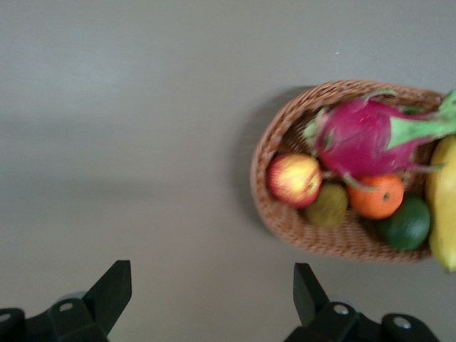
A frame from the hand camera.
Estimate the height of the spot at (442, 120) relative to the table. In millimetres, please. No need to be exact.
117
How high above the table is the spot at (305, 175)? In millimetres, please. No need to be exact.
75
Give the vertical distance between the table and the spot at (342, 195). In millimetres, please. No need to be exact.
61
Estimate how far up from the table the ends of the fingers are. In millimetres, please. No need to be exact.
273
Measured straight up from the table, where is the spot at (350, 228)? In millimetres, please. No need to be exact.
34
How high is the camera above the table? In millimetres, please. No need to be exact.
417
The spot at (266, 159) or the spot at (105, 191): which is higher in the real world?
spot at (266, 159)
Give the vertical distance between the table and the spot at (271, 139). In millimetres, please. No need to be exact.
62
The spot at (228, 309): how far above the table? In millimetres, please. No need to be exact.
0
